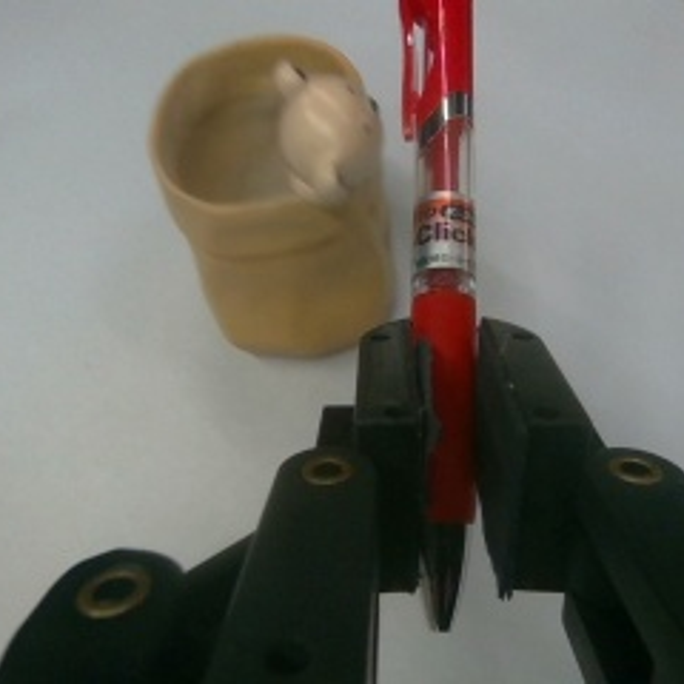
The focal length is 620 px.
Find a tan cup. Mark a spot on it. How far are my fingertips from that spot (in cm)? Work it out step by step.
Where the fingertips would meet: at (432, 377), depth ≈ 11.2 cm
Tan cup: at (294, 263), depth ≈ 18.5 cm
Ahead = object depth - fingertip depth = 18.5 - 11.2 = 7.3 cm
Right of the fingertips ≈ -3.5 cm
Down from the fingertips ≈ -3.0 cm
Total distance = sqrt(ahead^2 + right^2 + down^2) = sqrt(7.3^2 + (-3.5)^2 + (-3.0)^2) = 8.6 cm
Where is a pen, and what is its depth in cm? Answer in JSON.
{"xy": [446, 126], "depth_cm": 10.9}
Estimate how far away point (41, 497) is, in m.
0.21
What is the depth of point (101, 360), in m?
0.24
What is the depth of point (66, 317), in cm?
24.9
